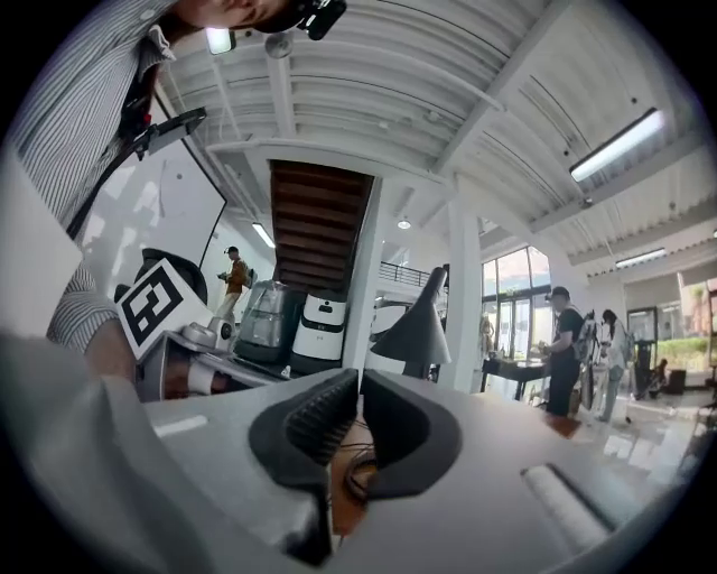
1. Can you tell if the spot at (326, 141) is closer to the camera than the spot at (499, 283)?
Yes.
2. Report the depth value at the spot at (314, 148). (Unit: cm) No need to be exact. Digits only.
141
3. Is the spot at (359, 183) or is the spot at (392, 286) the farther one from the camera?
spot at (392, 286)
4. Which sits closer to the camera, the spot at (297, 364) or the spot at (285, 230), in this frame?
spot at (297, 364)
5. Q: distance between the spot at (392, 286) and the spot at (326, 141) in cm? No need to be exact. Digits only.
594
